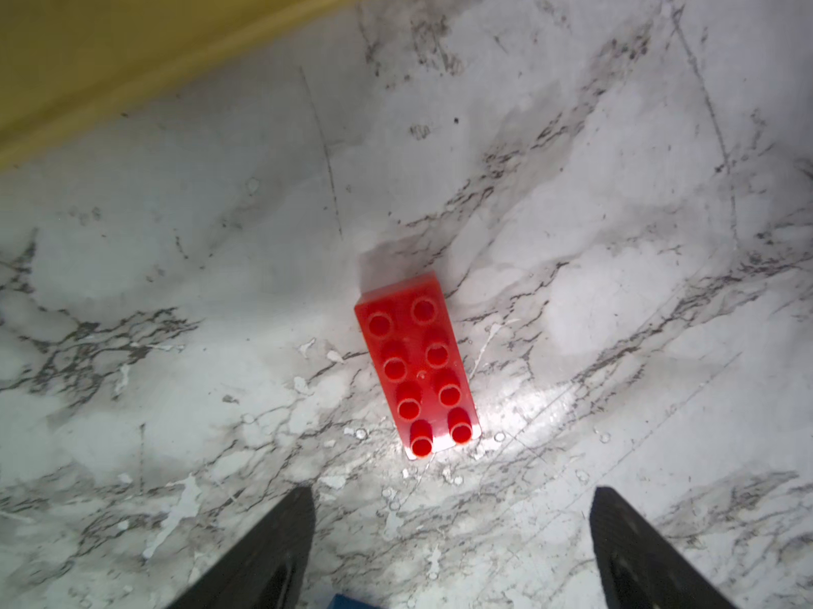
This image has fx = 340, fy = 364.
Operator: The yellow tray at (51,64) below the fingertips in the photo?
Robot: No.
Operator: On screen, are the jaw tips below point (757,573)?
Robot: No.
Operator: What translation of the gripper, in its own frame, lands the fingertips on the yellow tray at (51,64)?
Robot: Shift 4.6 in left, 4.1 in up and 2.3 in forward.
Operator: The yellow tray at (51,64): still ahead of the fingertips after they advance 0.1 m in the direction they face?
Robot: No.
